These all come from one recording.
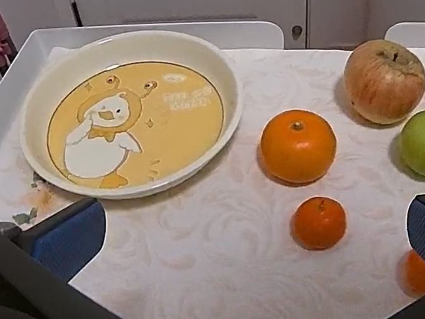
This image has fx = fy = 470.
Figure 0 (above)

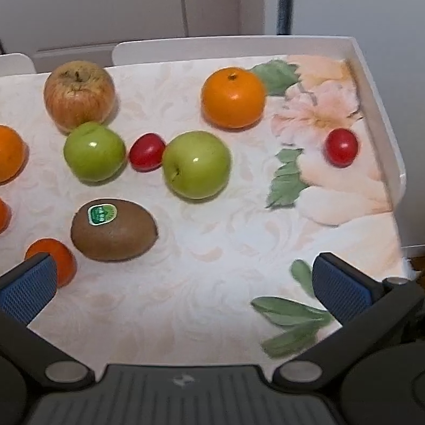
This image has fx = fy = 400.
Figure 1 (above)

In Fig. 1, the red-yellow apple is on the left.
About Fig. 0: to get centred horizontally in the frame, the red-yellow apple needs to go left.
